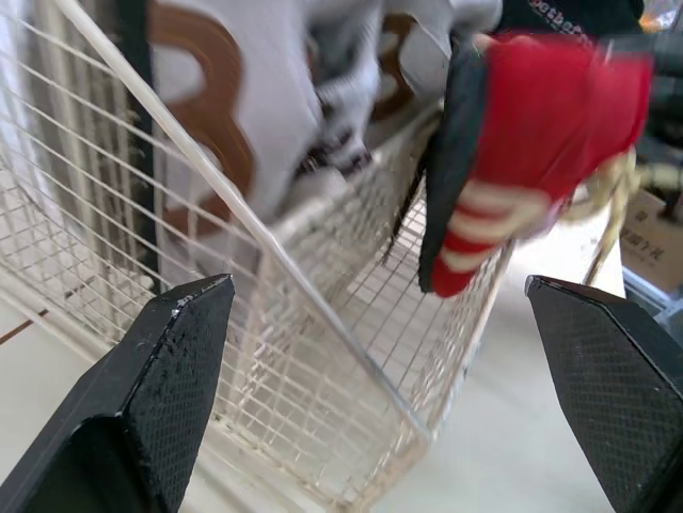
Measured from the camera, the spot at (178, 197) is 12.3 cm away.
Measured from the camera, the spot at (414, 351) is 28.9 cm away.
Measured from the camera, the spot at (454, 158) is 16.4 cm away.
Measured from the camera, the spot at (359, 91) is 13.1 cm away.
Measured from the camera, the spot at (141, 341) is 6.5 cm away.
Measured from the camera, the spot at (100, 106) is 12.7 cm away.
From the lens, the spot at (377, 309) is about 30.6 cm away.
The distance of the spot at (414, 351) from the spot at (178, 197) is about 20.9 cm.
